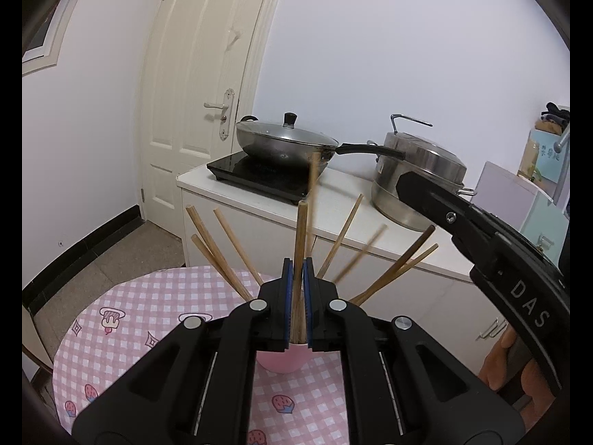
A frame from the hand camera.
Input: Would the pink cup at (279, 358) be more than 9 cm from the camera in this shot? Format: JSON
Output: {"answer": true}
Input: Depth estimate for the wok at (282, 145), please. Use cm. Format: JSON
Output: {"answer_cm": 50.2}
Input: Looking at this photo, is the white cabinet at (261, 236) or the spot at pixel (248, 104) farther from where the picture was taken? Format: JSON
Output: {"answer": "spot at pixel (248, 104)"}
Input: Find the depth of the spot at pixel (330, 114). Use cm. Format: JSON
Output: {"answer_cm": 78.0}
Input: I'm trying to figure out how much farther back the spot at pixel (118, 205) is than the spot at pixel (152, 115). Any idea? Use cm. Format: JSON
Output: {"answer_cm": 16.8}
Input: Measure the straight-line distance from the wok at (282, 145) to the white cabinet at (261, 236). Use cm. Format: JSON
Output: {"answer_cm": 22.3}
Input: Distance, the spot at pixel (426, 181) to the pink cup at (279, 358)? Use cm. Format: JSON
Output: {"answer_cm": 22.2}
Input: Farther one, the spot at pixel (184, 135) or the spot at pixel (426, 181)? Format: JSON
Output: {"answer": "spot at pixel (184, 135)"}
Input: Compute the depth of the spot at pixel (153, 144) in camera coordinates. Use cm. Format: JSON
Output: {"answer_cm": 109.4}
